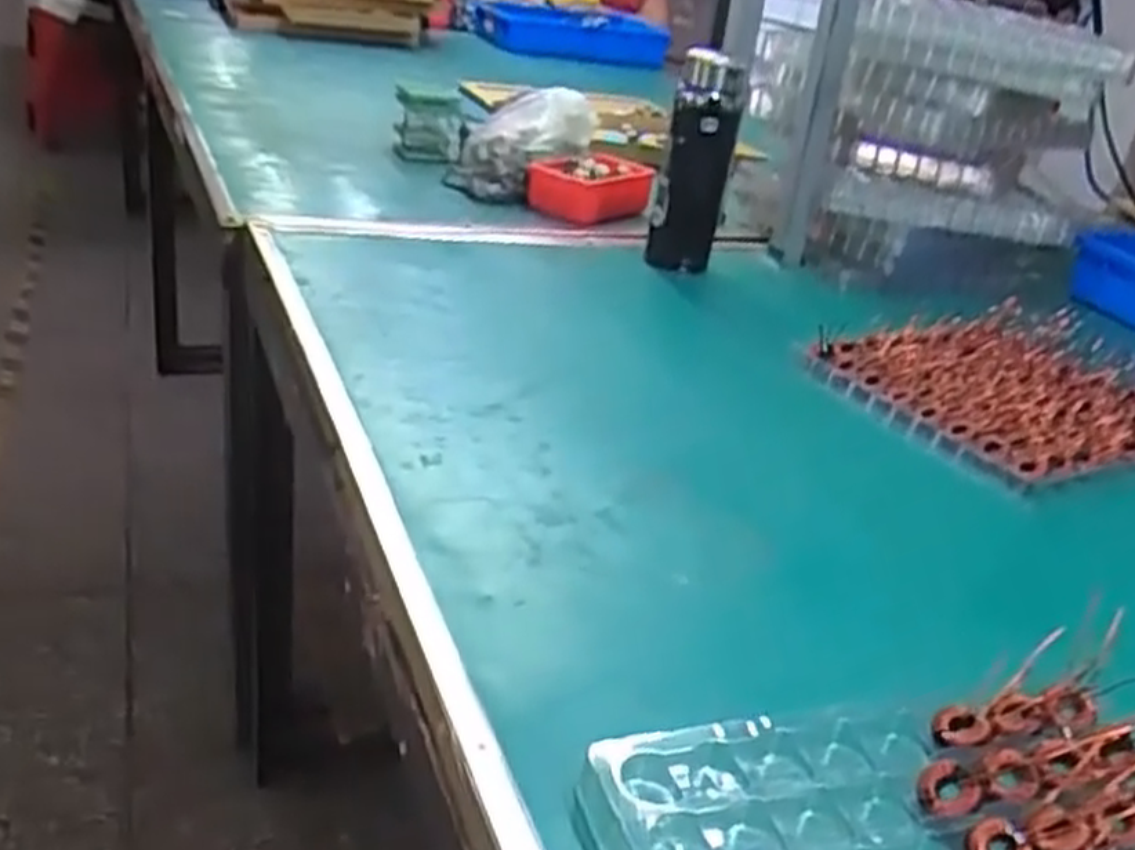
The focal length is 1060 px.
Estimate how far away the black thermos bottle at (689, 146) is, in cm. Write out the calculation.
Opposite edges: (720, 52), (671, 270)
Real span ≈ 25.7 cm
Span in the image = √((720 − 671)² + (270 − 52)²) = 223 px
Distance = focal length × real span / span in the image = 1060 × 25.7 / 223 = 122.2 cm
